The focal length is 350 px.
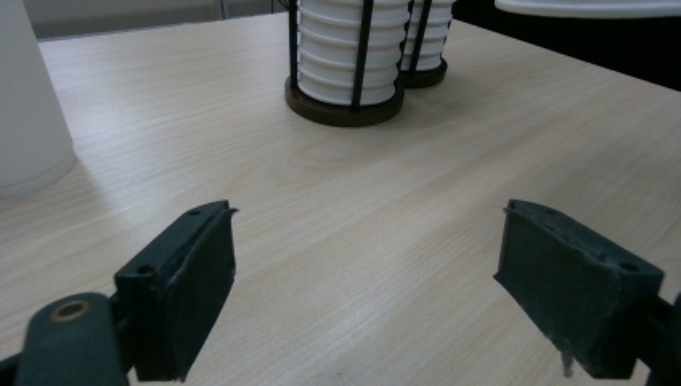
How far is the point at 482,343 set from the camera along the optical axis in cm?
15.2

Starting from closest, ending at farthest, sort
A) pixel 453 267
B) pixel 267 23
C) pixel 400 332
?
1. pixel 400 332
2. pixel 453 267
3. pixel 267 23

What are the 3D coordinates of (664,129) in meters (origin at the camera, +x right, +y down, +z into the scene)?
(0.296, -0.059, 0.317)

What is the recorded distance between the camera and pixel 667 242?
0.21 m

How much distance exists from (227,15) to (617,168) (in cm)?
170.0

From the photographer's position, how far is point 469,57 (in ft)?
1.40

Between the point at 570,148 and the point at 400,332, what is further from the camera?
the point at 570,148

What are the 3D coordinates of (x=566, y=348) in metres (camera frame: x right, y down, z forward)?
(0.048, 0.033, 0.074)

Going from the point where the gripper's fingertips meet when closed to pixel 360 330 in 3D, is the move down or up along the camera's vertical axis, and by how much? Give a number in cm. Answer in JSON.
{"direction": "down", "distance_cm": 5.3}

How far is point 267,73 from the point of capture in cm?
35.5

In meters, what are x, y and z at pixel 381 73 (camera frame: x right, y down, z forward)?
(0.032, -0.093, 0.271)

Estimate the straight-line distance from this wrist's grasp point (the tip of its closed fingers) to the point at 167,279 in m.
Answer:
0.07

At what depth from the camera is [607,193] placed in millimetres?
241

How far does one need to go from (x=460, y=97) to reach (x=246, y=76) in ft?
0.69

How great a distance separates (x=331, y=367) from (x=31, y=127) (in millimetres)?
202

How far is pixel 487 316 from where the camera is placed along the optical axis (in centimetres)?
16.3

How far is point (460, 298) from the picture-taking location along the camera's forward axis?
0.556 ft

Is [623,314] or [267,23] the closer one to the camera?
[623,314]

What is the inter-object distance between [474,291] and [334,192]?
10.0 cm

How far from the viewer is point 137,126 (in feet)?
0.87

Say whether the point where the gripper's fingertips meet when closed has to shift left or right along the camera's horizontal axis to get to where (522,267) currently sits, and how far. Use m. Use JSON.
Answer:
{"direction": "right", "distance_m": 0.036}

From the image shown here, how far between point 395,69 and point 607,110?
225mm

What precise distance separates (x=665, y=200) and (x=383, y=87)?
21.5cm

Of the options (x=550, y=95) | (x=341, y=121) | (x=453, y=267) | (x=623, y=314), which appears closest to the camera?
(x=623, y=314)

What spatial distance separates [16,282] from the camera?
159 millimetres

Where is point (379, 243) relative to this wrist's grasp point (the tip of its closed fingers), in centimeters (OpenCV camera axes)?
(1.2, 2.0, 7.9)
